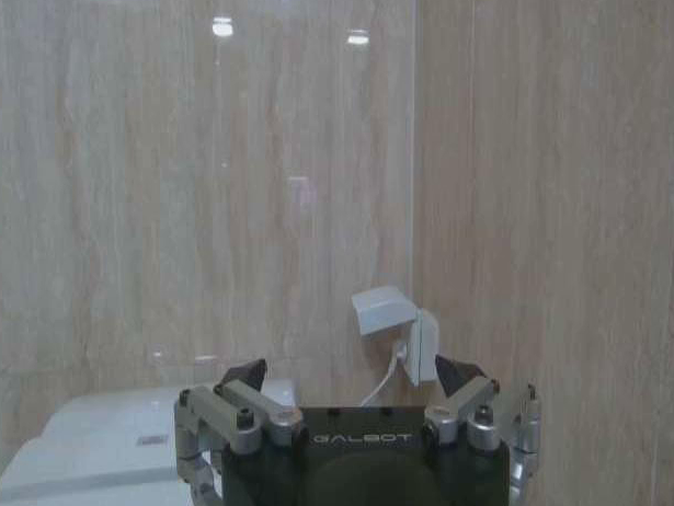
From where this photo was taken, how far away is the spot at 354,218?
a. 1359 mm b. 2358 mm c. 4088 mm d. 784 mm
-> d. 784 mm
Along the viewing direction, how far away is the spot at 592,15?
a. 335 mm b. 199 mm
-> a. 335 mm
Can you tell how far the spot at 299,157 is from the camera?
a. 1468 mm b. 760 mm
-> b. 760 mm
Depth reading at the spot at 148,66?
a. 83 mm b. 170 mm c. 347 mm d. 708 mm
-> d. 708 mm
